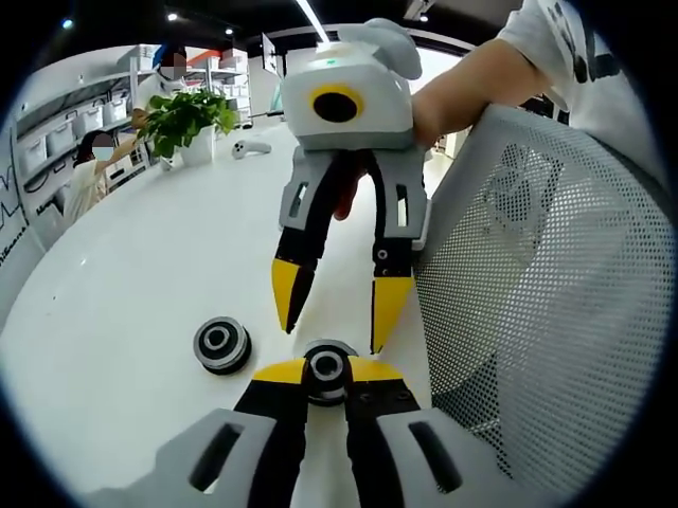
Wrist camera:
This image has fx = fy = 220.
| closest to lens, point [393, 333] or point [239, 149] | point [393, 333] |
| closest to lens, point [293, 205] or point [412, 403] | point [412, 403] |
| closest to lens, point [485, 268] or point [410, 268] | point [410, 268] |
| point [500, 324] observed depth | 13 cm |
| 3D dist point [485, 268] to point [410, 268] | 9 cm |
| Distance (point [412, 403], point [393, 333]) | 9 cm |
